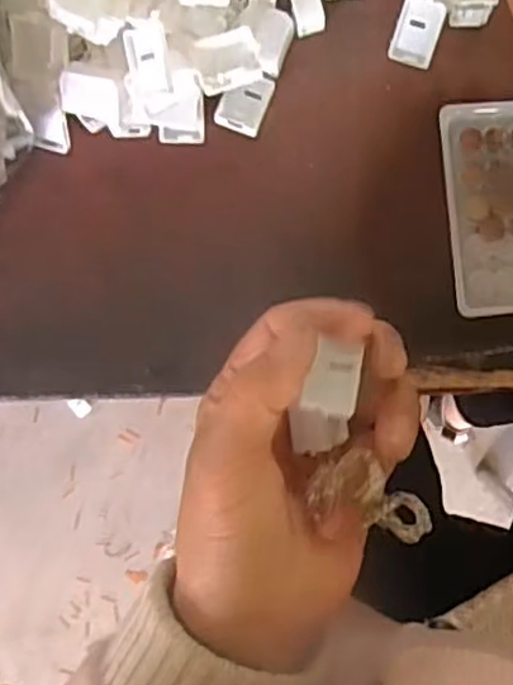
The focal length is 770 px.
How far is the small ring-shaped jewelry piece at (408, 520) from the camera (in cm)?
29.2
